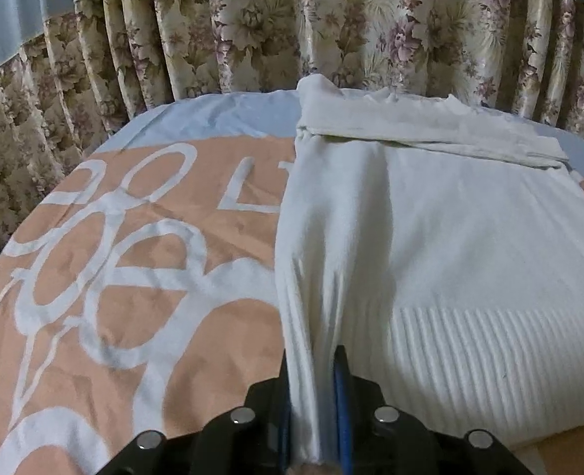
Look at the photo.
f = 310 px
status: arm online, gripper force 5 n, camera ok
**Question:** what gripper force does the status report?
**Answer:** 5 n

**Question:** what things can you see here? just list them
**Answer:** white ribbed garment, patterned bedding, floral curtain, black gripper

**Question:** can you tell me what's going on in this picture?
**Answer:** a black gripper is at a white ribbed garment lying on orange and white patterned bedding, with a floral curtain behind.

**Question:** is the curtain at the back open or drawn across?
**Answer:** it's drawn across the back of the view.

**Question:** What's the depth of the floral pleated curtain at <311, 21> in this frame?
**Answer:** Approx. 61.0 centimeters.

